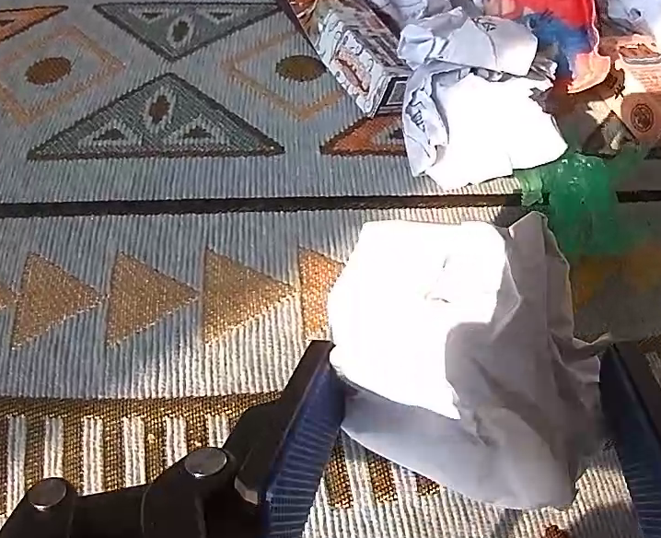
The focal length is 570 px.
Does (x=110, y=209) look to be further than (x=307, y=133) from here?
No

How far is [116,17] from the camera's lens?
205mm

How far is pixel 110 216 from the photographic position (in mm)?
156

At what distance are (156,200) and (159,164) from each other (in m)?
0.014

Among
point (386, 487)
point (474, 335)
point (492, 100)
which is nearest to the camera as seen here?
point (474, 335)

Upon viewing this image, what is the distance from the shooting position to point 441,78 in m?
0.153

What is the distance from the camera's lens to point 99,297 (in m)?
0.142

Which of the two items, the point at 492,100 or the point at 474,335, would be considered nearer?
the point at 474,335

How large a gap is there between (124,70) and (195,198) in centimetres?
6.7

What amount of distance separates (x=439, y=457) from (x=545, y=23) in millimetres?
157

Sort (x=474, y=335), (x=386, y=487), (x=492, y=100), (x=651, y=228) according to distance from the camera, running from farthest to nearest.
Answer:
(x=651, y=228) > (x=492, y=100) > (x=386, y=487) > (x=474, y=335)

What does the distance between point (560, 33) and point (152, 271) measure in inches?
6.18

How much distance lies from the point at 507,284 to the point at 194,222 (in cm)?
9.6

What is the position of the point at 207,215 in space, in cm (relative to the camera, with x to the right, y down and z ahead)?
(-3.6, -1.5, 16.0)

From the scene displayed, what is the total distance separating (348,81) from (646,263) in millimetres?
122

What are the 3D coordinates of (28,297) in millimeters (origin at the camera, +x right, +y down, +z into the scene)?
(-83, 9, 139)

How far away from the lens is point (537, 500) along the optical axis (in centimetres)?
9.7

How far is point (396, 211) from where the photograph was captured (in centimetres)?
17.0

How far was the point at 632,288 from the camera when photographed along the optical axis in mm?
164

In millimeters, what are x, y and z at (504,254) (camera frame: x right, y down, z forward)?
(31, -2, 96)

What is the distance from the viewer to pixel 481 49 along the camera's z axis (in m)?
0.147

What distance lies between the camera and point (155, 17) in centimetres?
20.8

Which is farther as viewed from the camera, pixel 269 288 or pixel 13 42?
pixel 13 42
